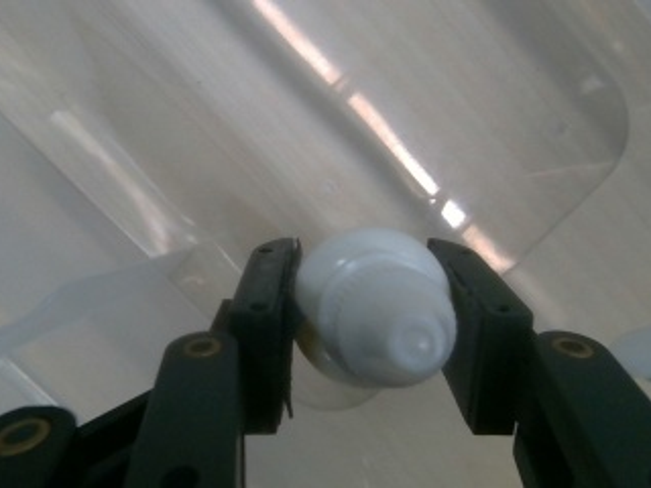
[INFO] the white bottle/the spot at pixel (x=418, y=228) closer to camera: the white bottle
